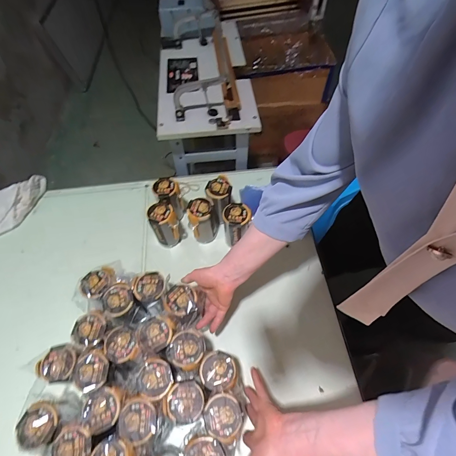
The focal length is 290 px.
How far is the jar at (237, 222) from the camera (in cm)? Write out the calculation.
Opposite edges: (232, 202), (232, 246)
True size: about 11.7 cm
Size in pixels = 246 - 202 = 44 px
Depth = focal length * true size / size in pixels = 290 * 11.7 / 44 = 77.1 cm
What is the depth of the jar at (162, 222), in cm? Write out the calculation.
Opposite edges: (154, 203), (175, 245)
True size: about 12.8 cm
Size in pixels = sqrt((175 - 154)^2 + (245 - 203)^2) = 47 px
Depth = focal length * true size / size in pixels = 290 * 12.8 / 47 = 79.0 cm
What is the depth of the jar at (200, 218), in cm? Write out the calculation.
Opposite edges: (197, 198), (208, 243)
True size: about 12.8 cm
Size in pixels = sqrt((208 - 197)^2 + (243 - 198)^2) = 46 px
Depth = focal length * true size / size in pixels = 290 * 12.8 / 46 = 80.7 cm
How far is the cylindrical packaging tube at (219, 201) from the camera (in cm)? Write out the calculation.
Opposite edges: (205, 186), (222, 221)
True size: about 11.2 cm
Size in pixels = sqrt((222 - 205)^2 + (221 - 186)^2) = 39 px
Depth = focal length * true size / size in pixels = 290 * 11.2 / 39 = 83.3 cm
